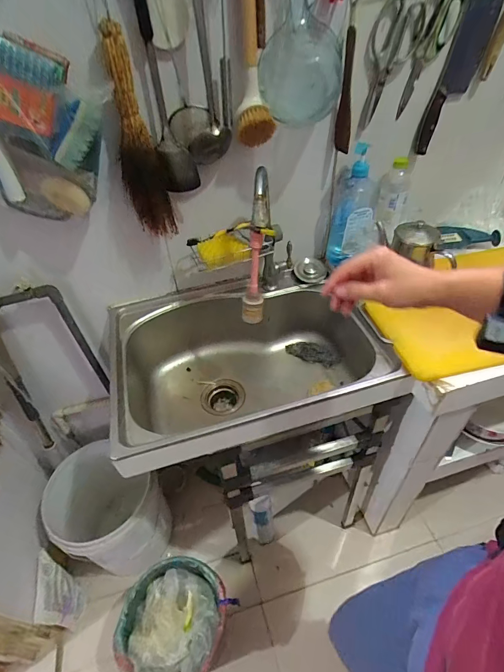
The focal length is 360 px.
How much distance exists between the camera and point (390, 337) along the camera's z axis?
735 millimetres

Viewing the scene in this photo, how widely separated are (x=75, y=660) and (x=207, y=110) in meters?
1.427

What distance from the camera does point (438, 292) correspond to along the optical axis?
0.398 meters

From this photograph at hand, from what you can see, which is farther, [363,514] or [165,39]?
[363,514]

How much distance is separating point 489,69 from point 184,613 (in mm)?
1384

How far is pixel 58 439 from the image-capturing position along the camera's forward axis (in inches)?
42.49

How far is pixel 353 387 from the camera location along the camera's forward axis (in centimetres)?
66.9

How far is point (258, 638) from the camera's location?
101.9 centimetres

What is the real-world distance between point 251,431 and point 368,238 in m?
0.527

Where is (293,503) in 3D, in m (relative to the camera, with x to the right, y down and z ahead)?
(0.143, 0.581, 1.257)

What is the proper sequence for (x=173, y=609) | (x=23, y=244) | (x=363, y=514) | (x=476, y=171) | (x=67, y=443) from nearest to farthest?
(x=23, y=244) < (x=173, y=609) < (x=476, y=171) < (x=67, y=443) < (x=363, y=514)

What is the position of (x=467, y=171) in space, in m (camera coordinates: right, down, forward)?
(0.569, -0.435, 0.963)

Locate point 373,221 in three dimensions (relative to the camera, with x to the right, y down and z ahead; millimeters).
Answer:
(281, -264, 839)

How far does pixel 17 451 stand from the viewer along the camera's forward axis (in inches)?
40.80

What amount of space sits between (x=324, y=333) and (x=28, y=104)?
0.750m

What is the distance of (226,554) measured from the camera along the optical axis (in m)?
1.156

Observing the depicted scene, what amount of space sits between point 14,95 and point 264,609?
132.3 centimetres

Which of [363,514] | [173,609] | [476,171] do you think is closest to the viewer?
[173,609]

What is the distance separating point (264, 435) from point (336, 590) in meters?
0.763

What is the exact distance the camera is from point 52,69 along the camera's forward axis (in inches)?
19.84

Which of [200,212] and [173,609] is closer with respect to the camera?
[200,212]

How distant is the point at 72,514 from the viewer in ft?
4.113

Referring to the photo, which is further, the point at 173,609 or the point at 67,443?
the point at 67,443
